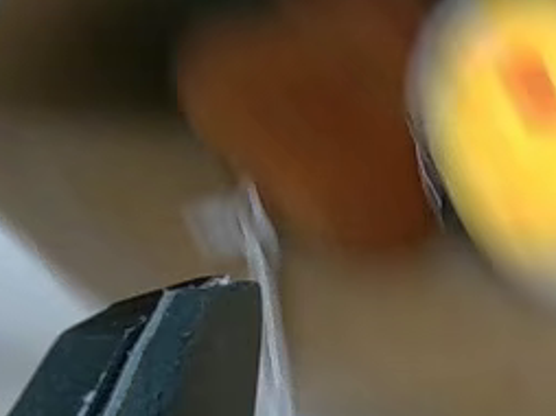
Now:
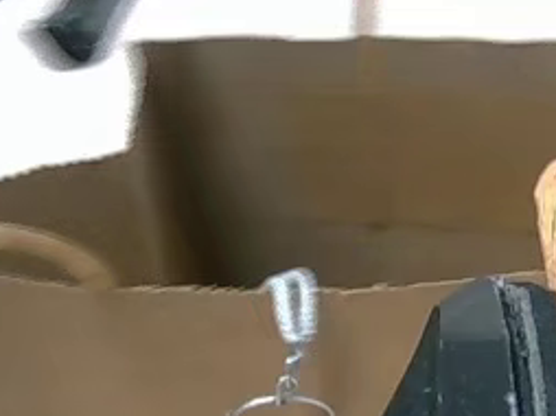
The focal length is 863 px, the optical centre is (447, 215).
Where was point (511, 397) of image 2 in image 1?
on the gripper
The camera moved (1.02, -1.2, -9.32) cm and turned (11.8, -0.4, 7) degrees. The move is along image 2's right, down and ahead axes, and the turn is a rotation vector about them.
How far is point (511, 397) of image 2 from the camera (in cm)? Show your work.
Match in image 1: it moves with the camera, so can't triangulate
Depth by eye ~ 6.8 cm
